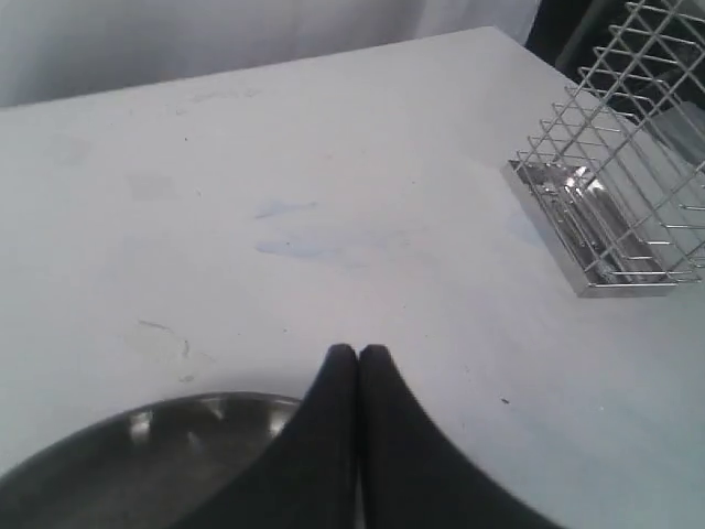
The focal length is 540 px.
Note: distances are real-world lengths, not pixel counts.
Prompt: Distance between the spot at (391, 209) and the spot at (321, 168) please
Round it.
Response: 3 in

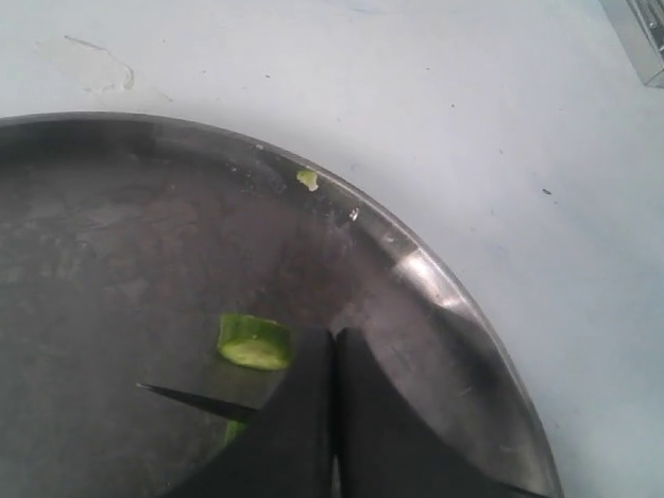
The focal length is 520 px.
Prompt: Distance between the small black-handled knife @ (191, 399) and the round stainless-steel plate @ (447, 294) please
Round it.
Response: 4 in

